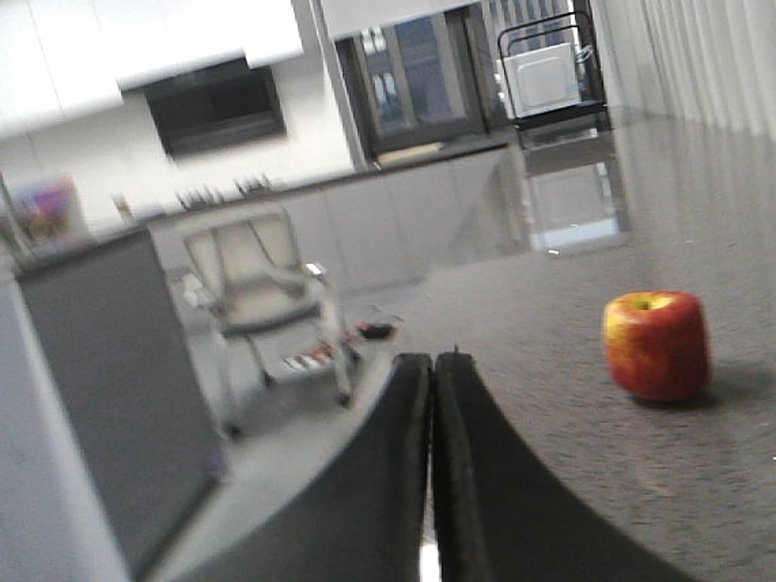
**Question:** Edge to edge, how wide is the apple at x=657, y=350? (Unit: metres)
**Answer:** Probably around 0.062 metres.

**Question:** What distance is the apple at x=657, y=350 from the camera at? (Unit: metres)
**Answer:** About 0.413 metres from the camera.

